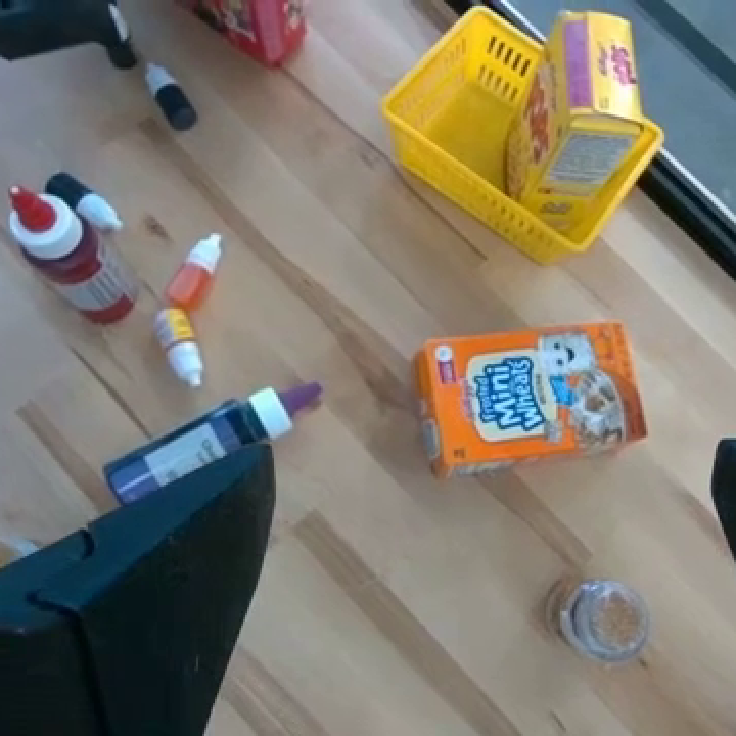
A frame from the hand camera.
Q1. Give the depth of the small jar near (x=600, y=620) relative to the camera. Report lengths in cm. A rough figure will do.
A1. Approx. 33 cm

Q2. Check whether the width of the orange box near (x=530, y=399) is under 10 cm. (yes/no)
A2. Yes

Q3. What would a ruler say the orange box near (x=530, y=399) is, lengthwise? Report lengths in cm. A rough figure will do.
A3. Approx. 12 cm

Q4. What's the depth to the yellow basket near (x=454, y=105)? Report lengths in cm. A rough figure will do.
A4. Approx. 47 cm

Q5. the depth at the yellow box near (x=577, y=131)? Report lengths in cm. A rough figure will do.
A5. Approx. 34 cm

